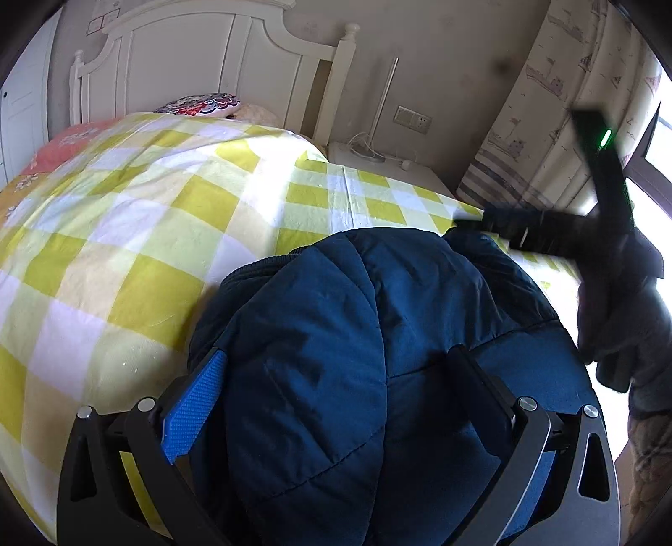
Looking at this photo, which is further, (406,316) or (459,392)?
(406,316)

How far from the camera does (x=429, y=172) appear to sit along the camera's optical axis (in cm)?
108.6

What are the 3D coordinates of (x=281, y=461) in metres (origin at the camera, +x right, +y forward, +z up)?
(-0.019, 0.071, -0.063)

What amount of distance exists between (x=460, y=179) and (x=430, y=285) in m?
1.31

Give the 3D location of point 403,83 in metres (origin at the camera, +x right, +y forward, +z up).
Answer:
(0.282, 0.852, 0.839)

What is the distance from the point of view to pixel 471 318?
13.0 cm

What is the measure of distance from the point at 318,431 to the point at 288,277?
0.222 ft

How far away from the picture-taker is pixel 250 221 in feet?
0.73

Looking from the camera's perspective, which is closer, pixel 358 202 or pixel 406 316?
pixel 406 316

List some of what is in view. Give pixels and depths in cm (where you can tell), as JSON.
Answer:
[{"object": "curtain", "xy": [546, 105]}, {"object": "white headboard", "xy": [202, 63]}, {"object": "dark blue quilted jacket", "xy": [357, 336], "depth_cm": 10.6}, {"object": "yellow-and-white checked cover", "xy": [126, 235], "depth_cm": 12.6}, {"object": "white nightstand", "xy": [387, 168], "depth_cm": 93.8}]

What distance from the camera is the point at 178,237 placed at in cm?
15.2

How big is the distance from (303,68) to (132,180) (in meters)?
0.98

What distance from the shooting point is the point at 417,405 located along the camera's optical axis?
0.331 feet

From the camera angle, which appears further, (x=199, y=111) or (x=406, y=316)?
(x=199, y=111)

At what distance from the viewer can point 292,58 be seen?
738 mm

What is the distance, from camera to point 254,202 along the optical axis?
24.1cm

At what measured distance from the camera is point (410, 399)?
103 mm

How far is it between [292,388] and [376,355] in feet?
0.13
